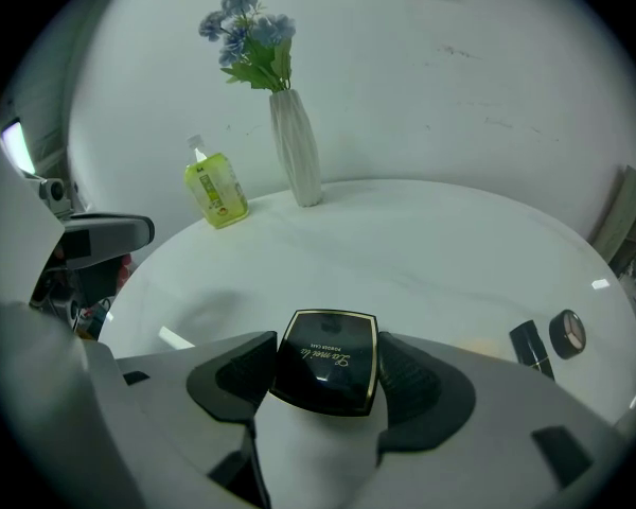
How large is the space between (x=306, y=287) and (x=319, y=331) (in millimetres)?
79

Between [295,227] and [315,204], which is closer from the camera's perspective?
[295,227]

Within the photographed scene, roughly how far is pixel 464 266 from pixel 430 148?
1.054 ft

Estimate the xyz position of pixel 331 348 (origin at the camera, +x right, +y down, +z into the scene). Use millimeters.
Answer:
(8, 59, 92)

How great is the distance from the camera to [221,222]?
0.338 meters

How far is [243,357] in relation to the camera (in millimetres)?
61

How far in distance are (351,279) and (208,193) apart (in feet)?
1.085

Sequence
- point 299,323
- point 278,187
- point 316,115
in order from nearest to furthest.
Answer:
point 299,323, point 316,115, point 278,187

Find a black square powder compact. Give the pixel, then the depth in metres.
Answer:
(328, 361), 0.086 metres

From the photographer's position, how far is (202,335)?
153 millimetres

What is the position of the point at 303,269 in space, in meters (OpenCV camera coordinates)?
(-0.018, 0.019, 0.198)

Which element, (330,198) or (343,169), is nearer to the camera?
(330,198)

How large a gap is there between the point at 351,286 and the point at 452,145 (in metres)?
0.423

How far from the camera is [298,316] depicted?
10.9 centimetres

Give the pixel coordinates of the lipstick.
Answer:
[527, 345]

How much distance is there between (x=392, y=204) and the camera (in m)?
0.273

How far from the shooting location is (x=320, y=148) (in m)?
0.366

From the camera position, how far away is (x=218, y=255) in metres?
0.269

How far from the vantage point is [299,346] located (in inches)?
3.74
